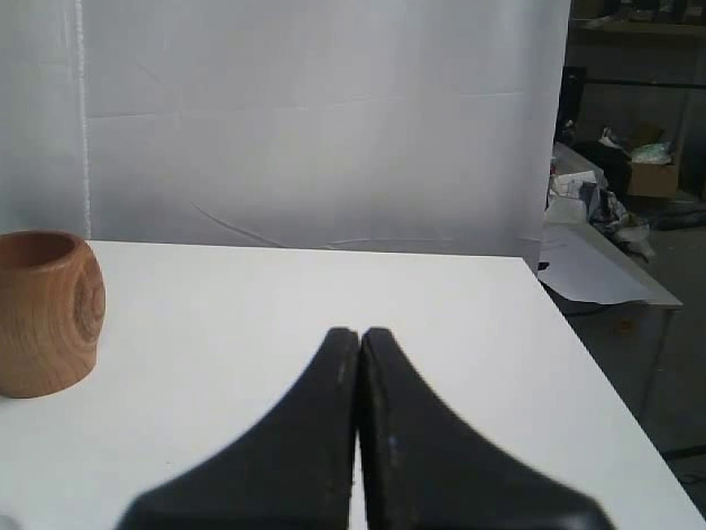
<question>How far off is pixel (608,281) from whoever took this picture?</question>
<answer>96.1 cm.</answer>
<question>At what distance from the camera does pixel (158,377) appear?</question>
<answer>47.1 cm.</answer>
<question>Depth to pixel (607,430), please.</question>
<answer>44.3 cm.</answer>
<question>What is the depth value of pixel (84,200)?</question>
<answer>79.9 cm.</answer>
